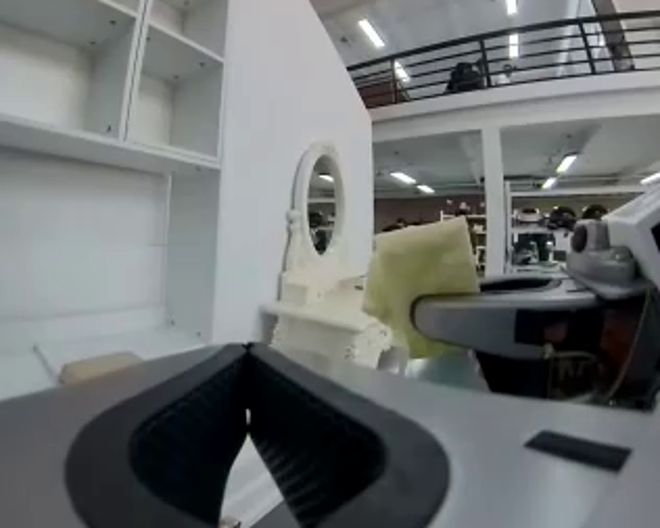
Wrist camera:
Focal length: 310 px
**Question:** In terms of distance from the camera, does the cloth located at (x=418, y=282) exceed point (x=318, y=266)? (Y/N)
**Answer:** N

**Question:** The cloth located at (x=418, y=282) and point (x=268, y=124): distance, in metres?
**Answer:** The 3D distance between the cloth located at (x=418, y=282) and point (x=268, y=124) comes to 1.34 m.

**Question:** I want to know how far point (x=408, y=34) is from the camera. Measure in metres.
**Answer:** Measured from the camera, point (x=408, y=34) is 4.88 m away.

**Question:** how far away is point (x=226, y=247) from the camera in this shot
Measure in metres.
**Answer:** From the viewpoint of this photo, point (x=226, y=247) is 1.17 m away.

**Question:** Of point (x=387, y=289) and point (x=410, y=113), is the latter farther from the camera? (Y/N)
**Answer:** Y

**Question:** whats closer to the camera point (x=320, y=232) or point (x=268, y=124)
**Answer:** Looking at point (x=320, y=232) and point (x=268, y=124), what sits nearer the lens is point (x=268, y=124).

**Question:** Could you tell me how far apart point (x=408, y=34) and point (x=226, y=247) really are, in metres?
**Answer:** Between point (x=408, y=34) and point (x=226, y=247), the distance is 5.79 m.

